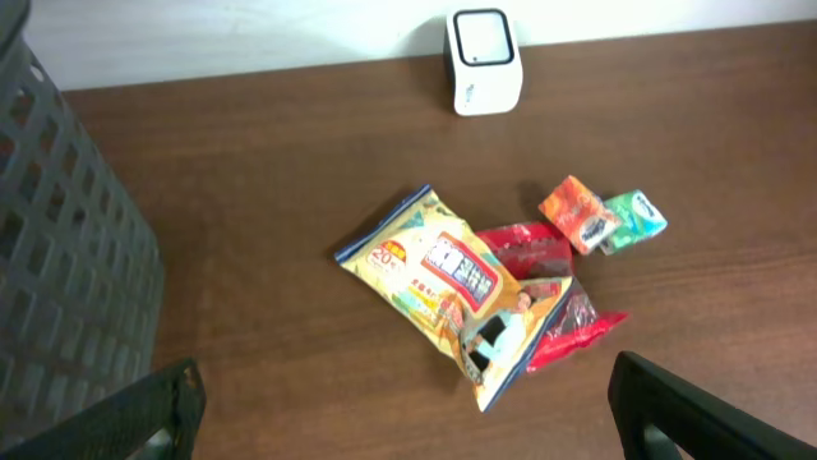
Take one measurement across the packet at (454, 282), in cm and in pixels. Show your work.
True span: about 20.7 cm
Endpoints: (389, 214), (529, 360)
Span in the image = sqrt((529 - 389)^2 + (360 - 214)^2) = 202 px
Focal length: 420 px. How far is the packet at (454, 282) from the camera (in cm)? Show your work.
Distance from the camera = focal length * true span / span in the image = 420 * 20.7 / 202 = 43.0 cm
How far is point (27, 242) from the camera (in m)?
0.23
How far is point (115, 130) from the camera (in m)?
0.54
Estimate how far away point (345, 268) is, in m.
0.45
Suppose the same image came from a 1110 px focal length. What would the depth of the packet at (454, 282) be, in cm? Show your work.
Distance from the camera = focal length * true span / span in the image = 1110 * 20.7 / 202 = 113.7 cm
